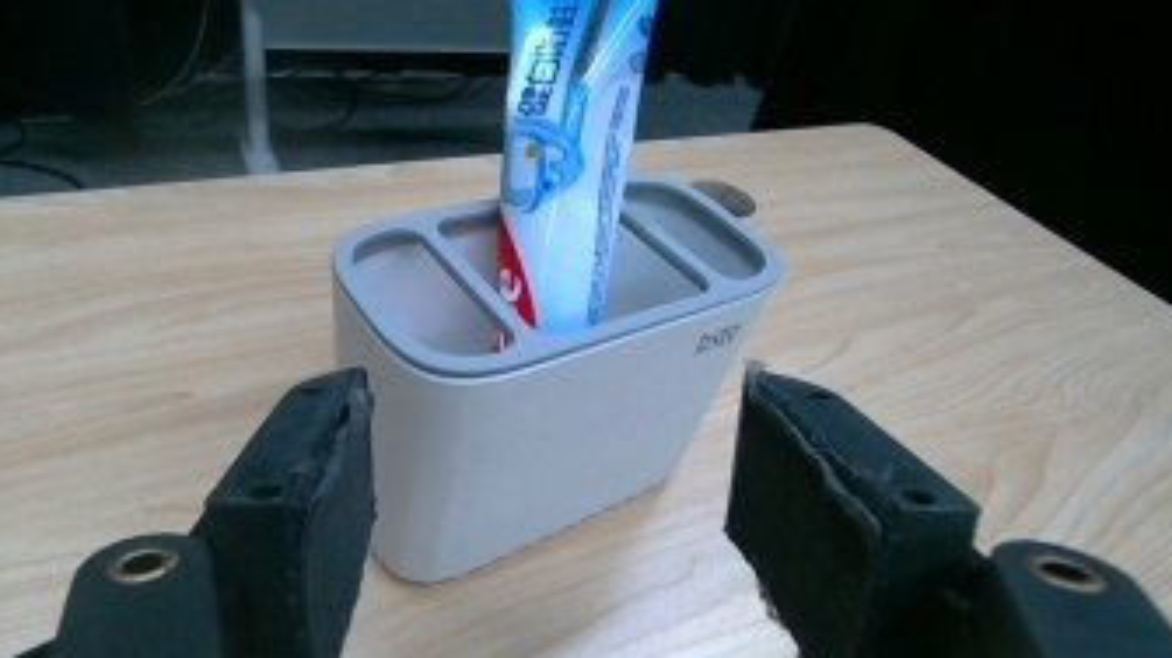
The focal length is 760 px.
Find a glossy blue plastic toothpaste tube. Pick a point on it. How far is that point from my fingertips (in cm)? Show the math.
Where the fingertips would meet: at (548, 436), depth ≈ 11.4 cm
Glossy blue plastic toothpaste tube: at (582, 8), depth ≈ 24.7 cm
Ahead = object depth - fingertip depth = 24.7 - 11.4 = 13.3 cm
Right of the fingertips ≈ 2.3 cm
Down from the fingertips ≈ -13.0 cm
Distance = √(ahead² + right² + down²) = √(13.3² + 2.3² + (-13.0)²) = 18.7 cm
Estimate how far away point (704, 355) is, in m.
0.262
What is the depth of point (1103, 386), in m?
0.437
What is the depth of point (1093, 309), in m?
0.498
